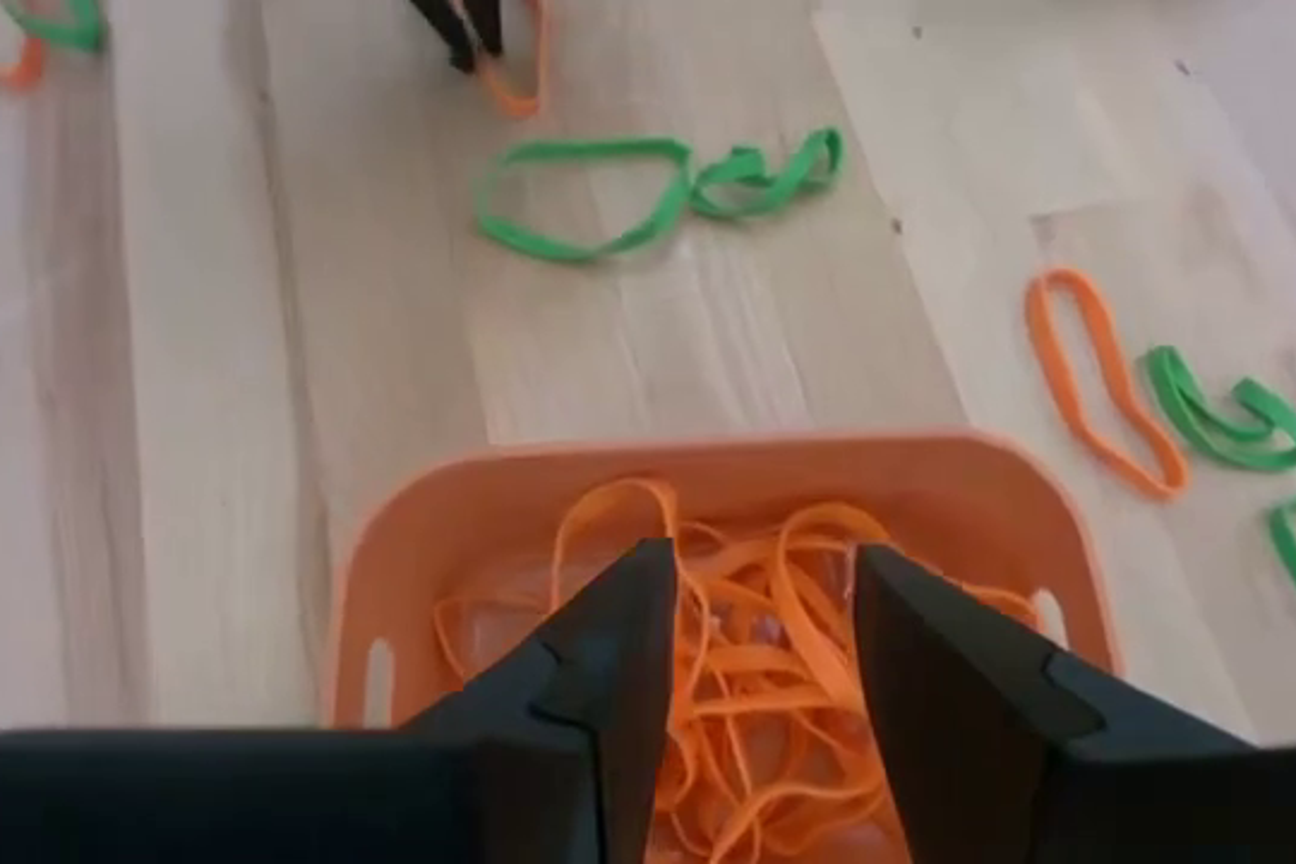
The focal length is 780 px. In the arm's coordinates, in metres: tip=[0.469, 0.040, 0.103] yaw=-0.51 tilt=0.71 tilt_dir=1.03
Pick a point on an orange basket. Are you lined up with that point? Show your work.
Orange basket: pixel (973, 507)
Going straight down, the gripper lands at: (733, 626)
Error right in the picture ~ 0.056 m
Error up in the picture ~ 0.027 m
Picture right, in the arm's axes = (cos(yaw), sin(yaw)) = (cos(-0.51), sin(-0.51)) = (0.873, -0.488)
Picture up, in the arm's axes = (-sin(yaw), cos(yaw)) = (0.488, 0.873)
Move = error right * picture right + error up * picture up = 0.056 * (0.873, -0.488) + 0.027 * (0.488, 0.873) = (0.062, -0.004) m
New position = tip + move = (0.469, 0.040) + (0.062, -0.004) = (0.531, 0.036) m
Length of the move = sqrt(0.062**2 + (-0.004)**2) = 0.062 m
Lined up (within 0.02 m)? 0.062 >= 0.02, so no
